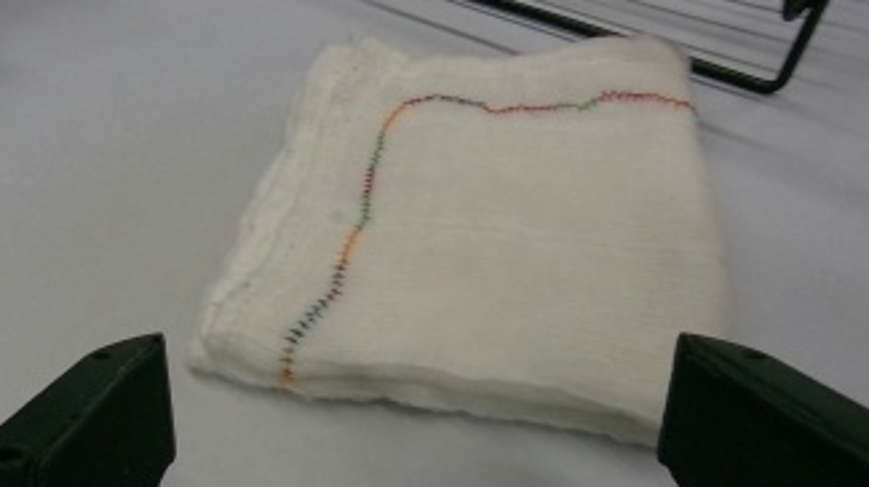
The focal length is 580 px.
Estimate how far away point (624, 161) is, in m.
0.169
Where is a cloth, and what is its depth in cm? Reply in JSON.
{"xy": [474, 271], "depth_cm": 15.6}
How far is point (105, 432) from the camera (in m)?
0.072
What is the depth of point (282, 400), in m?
0.163
